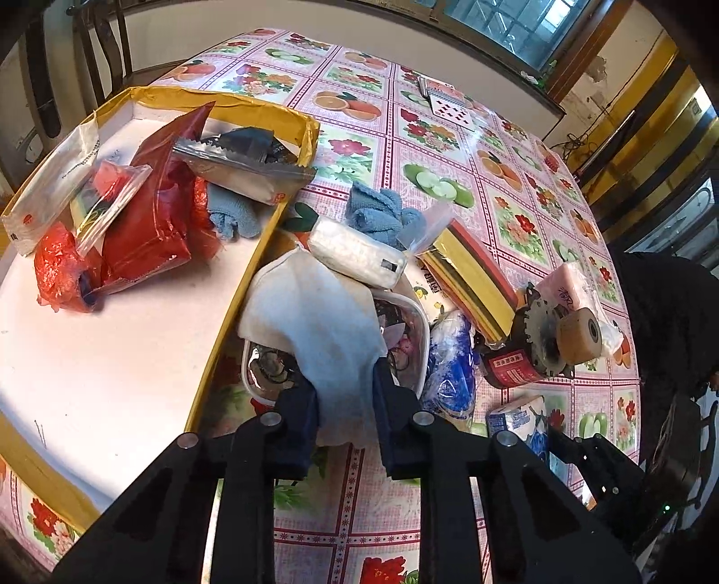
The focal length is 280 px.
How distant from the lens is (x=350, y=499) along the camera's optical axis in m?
0.13

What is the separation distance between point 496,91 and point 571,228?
1.04 metres

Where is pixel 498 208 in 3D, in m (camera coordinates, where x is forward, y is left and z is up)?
(0.289, -0.186, 0.105)

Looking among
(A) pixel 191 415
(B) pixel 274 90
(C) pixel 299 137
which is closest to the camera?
(A) pixel 191 415

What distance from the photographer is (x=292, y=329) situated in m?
0.11

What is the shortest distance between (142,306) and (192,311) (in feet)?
0.12

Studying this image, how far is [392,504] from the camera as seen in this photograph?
133 mm

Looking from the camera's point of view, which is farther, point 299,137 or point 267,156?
point 299,137

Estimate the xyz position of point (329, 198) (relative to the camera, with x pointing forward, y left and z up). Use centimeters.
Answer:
(21.7, 1.3, 7.8)

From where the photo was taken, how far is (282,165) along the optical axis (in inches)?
4.97

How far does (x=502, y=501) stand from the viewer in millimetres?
46

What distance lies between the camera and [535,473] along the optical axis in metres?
0.05

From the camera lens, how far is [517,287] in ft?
0.79

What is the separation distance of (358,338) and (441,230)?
0.10m

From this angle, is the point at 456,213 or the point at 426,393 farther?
the point at 456,213

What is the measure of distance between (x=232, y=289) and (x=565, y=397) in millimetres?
323

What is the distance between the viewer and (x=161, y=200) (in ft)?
0.39

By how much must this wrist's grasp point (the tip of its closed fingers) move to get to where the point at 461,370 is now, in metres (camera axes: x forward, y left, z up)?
(0.014, -0.067, -0.009)

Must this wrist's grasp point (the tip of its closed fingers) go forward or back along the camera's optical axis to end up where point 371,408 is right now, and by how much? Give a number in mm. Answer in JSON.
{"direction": "back", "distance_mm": 23}

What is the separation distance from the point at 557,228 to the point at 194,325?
47.8 centimetres

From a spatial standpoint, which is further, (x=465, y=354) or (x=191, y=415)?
(x=465, y=354)

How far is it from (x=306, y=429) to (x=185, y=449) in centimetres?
3.8

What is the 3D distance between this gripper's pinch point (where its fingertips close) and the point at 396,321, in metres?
0.04

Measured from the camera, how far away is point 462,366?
145 mm

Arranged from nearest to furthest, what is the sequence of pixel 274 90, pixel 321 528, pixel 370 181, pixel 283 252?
pixel 321 528, pixel 283 252, pixel 370 181, pixel 274 90

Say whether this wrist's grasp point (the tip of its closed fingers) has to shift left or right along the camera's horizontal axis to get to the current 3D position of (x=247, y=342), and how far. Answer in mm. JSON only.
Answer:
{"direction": "left", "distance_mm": 46}

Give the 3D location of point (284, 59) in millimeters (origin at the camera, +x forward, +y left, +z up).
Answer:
(317, 98, 377)
